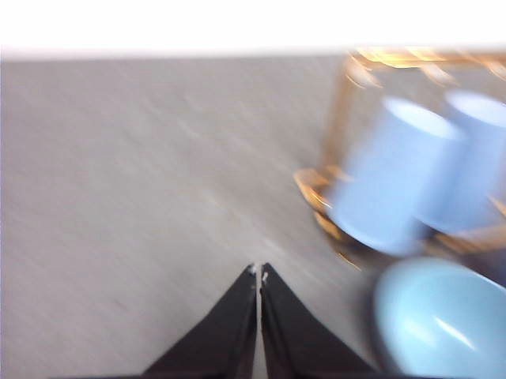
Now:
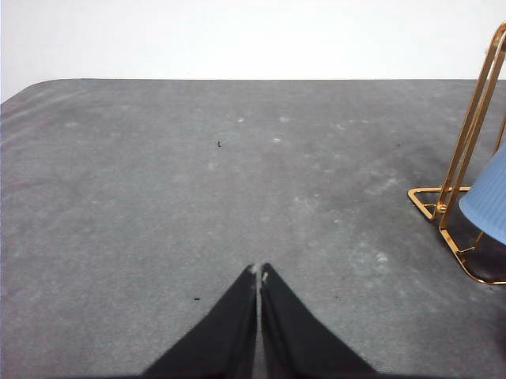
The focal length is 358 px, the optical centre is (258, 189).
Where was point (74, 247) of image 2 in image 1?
[2, 269]
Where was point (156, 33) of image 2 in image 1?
[61, 14]
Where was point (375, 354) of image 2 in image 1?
hidden
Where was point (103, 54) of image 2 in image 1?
[5, 37]
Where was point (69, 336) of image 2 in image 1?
[11, 354]
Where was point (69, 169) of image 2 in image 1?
out of view
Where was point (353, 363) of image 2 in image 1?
on the gripper
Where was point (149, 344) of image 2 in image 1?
[83, 353]
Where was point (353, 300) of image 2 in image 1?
hidden
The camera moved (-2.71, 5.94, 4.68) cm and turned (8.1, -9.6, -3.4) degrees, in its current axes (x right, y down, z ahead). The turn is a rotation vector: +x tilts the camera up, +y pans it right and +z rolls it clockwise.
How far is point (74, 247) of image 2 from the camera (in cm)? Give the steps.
In image 1: (2, 269)
Lens distortion: small
With the camera's turn undone = (2, 269) rotated by (-8.1, 9.6, 3.4) degrees = (71, 300)
Parallax in y = 300 − 247 = 53 px
Pixels from centre = 300 − 189 = 111 px
Depth = (focal length × move down − pixels from centre × move ahead) ÷ parallax = (358 × 5.94 − 111 × 4.68) ÷ 53 = (2126.52 − 519.48) ÷ 53 = 1607.04 ÷ 53 = 30.3 cm
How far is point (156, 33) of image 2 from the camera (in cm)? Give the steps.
In image 1: (61, 14)
Lens distortion: small
With the camera's turn undone = (61, 14) rotated by (-8.1, 9.6, 3.4) degrees = (149, 74)
Parallax in y = 74 − 33 = 41 px
Pixels from centre = 74 − 189 = -115 px
Depth = (focal length × move down − pixels from centre × move ahead) ÷ parallax = (358 × 5.94 − (-115) × 4.68) ÷ 41 = (2126.52 − (-538.2)) ÷ 41 = 2664.72 ÷ 41 = 65.0 cm
